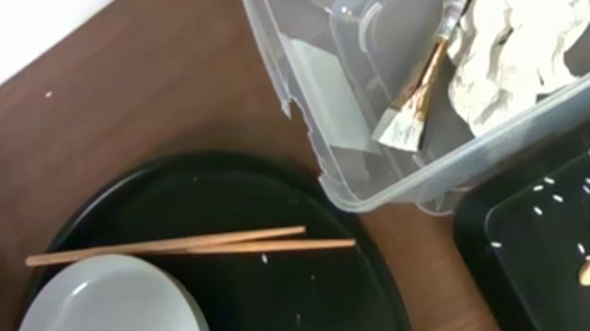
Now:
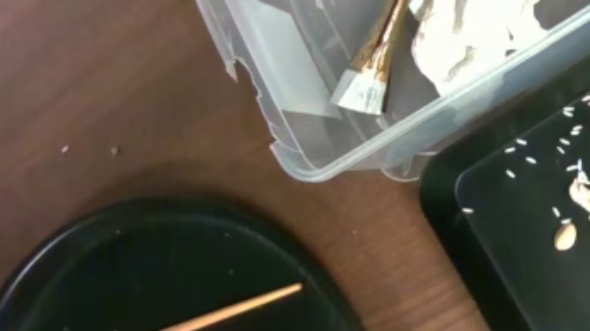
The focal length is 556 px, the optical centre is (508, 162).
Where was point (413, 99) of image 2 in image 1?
[448, 138]
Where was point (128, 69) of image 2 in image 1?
[183, 103]
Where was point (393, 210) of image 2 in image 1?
[424, 243]
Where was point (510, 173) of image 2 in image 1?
[538, 210]
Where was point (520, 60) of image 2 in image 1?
[552, 105]
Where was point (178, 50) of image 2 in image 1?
[230, 87]
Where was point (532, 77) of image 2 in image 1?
[561, 121]
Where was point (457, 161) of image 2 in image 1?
[488, 197]
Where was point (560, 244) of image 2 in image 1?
[584, 280]
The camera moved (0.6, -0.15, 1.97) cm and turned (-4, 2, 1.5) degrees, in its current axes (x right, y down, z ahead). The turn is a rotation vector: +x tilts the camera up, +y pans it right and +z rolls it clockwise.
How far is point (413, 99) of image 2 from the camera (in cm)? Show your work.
Match in image 1: (448, 138)
Lens distortion: small
Corrected for the turn = (448, 138) rotated by (4, -2, -1.5) degrees = (427, 101)
Disparity in x = 427 - 413 = 14 px
Pixels from centre = 427 - 508 = -81 px
Depth = (focal length * move right - pixels from centre * move ahead) / disparity = (556 * 0.6 - (-81) * 1.97) / 14 = (333.6 - (-159.57)) / 14 = 493.17 / 14 = 35.2 cm
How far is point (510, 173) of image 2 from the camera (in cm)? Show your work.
Match in image 1: (538, 210)
Lens distortion: small
Corrected for the turn = (538, 210) rotated by (4, -2, -1.5) degrees = (519, 170)
Disparity in x = 519 - 510 = 9 px, too small to triangulate
Depth by eye ~ 35.3 cm
